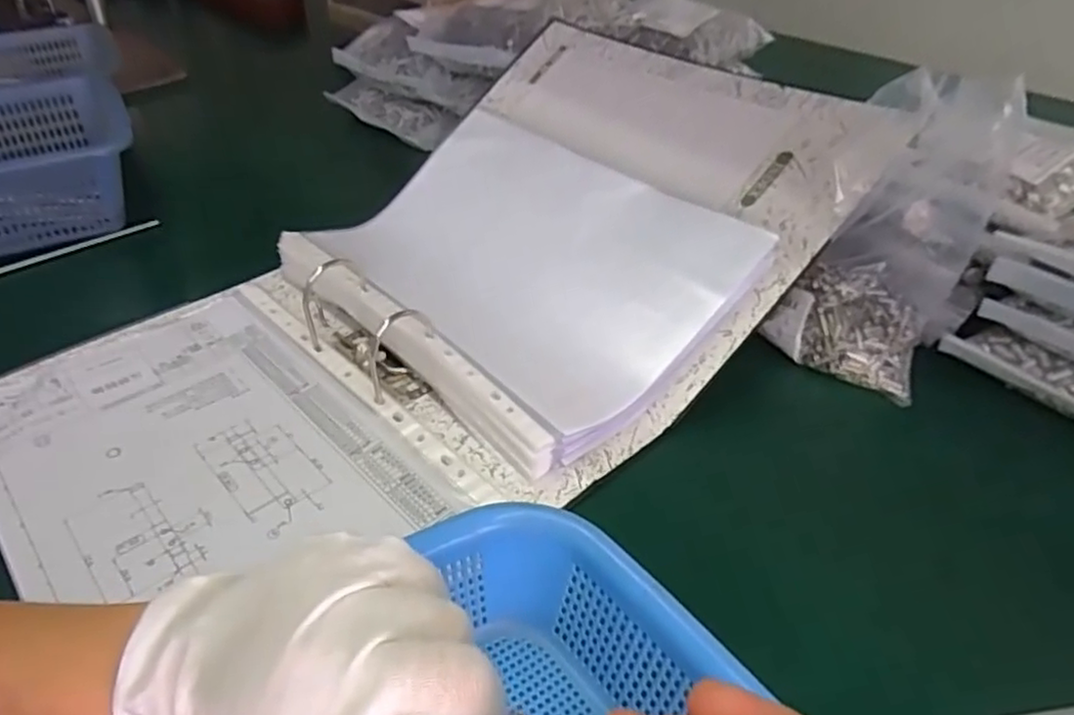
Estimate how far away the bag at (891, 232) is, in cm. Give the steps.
Edge pixels: (965, 77), (829, 376)
True size ≈ 22.6 cm
Size in the image = √((965 − 829)² + (376 − 77)²) = 328 px
Focal length ≈ 680 px
Distance = focal length × true size / size in the image = 680 × 22.6 / 328 = 46.9 cm
